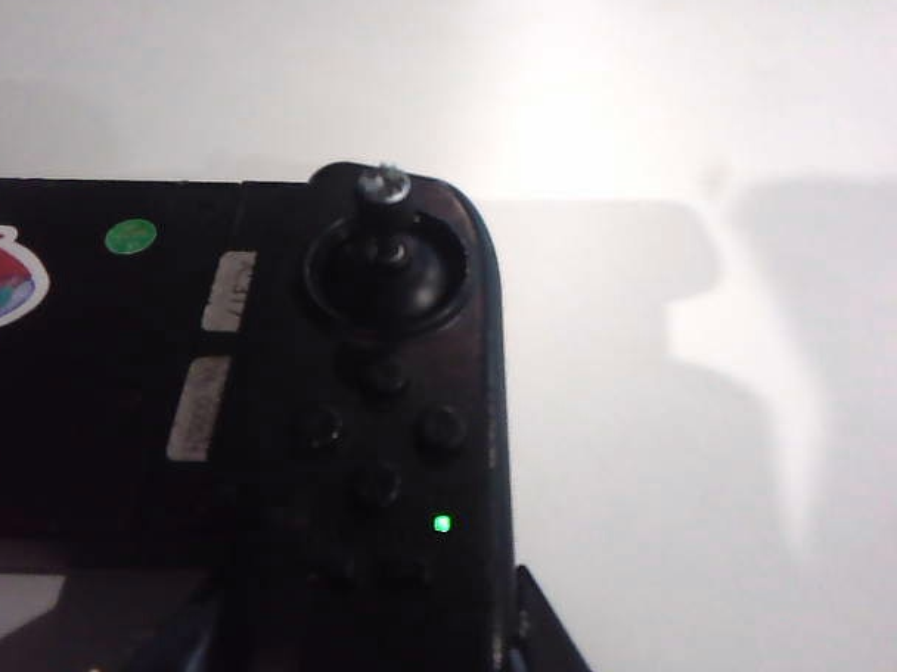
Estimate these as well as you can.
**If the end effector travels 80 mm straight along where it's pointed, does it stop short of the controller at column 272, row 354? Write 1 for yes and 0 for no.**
0

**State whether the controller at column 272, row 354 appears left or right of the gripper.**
Left, judging by the image.

